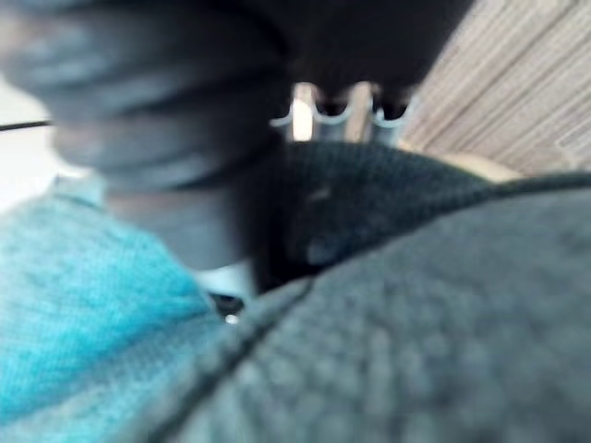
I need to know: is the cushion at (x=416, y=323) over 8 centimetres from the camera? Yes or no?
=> No.
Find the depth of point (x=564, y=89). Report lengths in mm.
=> 451
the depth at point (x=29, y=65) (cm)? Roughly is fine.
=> 5
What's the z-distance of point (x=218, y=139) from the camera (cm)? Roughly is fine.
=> 6
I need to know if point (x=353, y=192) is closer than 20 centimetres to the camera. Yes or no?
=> Yes.
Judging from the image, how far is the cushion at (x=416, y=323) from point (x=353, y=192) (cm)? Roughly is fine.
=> 4
